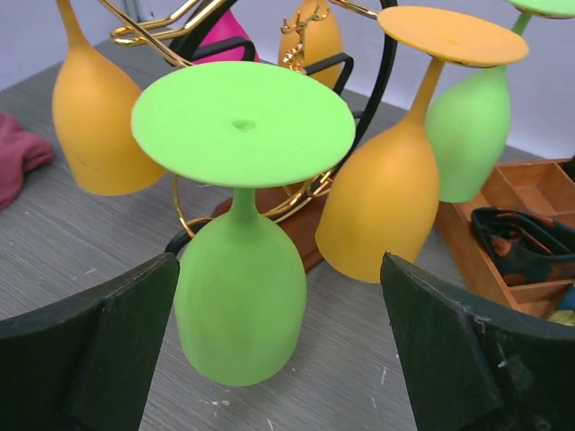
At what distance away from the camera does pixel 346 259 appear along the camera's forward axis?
0.255m

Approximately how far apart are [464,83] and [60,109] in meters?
0.323

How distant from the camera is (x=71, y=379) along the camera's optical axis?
7.7 cm

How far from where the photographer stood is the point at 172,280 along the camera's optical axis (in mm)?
146

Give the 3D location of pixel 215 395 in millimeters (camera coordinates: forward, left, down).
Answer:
(315, 61, 158)

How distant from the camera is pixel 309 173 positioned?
0.345 feet

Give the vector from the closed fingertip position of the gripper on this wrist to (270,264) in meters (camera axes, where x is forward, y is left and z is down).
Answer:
(0.025, 0.004, 0.004)

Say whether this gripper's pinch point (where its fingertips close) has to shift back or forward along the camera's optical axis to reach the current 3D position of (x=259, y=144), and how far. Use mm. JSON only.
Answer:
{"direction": "back", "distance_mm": 37}

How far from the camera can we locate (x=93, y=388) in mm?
85

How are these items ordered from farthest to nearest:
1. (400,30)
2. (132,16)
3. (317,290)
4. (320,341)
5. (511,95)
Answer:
(132,16) > (511,95) > (317,290) > (320,341) > (400,30)

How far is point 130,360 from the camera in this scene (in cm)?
10.6

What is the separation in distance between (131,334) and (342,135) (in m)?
0.092

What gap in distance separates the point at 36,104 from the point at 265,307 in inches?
23.54

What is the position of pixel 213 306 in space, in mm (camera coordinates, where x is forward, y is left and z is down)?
(176, 35, 43)

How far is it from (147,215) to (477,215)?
38.3cm

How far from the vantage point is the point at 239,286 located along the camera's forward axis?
170mm

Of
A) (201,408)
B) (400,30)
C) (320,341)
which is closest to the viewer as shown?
(400,30)

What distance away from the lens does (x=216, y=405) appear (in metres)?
0.310

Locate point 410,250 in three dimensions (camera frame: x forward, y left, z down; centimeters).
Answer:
(24.9, -9.0, 2.2)

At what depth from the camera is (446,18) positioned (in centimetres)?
19.7

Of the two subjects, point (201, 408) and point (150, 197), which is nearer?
point (201, 408)

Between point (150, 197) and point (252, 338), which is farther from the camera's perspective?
point (150, 197)

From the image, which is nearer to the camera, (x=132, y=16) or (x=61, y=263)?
(x=61, y=263)

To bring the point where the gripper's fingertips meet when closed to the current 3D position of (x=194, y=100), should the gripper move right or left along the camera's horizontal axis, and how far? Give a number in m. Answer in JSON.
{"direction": "left", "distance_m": 0.029}

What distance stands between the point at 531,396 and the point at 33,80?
30.65 inches

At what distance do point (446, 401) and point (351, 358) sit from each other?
26.6 cm

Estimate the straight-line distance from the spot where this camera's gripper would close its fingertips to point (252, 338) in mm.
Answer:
60
